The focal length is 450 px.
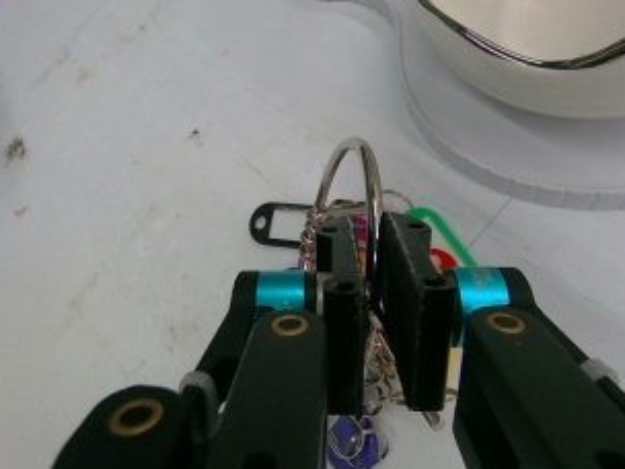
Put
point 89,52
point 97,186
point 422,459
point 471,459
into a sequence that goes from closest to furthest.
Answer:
point 471,459, point 422,459, point 97,186, point 89,52

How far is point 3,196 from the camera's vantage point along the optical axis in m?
0.311

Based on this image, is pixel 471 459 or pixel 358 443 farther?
pixel 358 443

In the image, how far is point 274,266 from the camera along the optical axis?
0.215 meters

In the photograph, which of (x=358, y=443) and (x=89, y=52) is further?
(x=89, y=52)

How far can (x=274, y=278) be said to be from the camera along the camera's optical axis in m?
0.092

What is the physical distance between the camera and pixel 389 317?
0.099 m

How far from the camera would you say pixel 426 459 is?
164mm

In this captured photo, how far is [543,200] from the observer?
176mm

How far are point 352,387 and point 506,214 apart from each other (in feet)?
0.424

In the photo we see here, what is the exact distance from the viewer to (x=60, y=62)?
34.0 cm

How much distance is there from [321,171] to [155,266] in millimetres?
103

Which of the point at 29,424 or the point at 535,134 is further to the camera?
the point at 29,424

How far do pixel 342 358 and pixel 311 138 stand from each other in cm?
16.6

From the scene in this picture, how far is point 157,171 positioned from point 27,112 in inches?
5.87

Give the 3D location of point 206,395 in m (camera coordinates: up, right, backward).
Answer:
(-0.023, -0.015, -0.065)

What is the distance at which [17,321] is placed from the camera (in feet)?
0.869

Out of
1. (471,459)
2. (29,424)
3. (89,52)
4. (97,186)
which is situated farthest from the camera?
(89,52)

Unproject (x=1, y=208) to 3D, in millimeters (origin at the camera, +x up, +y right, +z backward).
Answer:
(18, -212, -307)

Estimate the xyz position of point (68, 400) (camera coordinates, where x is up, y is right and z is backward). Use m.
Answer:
(-0.086, -0.126, -0.232)

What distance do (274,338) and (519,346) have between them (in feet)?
0.118

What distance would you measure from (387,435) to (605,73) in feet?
0.465

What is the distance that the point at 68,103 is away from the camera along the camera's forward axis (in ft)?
1.046
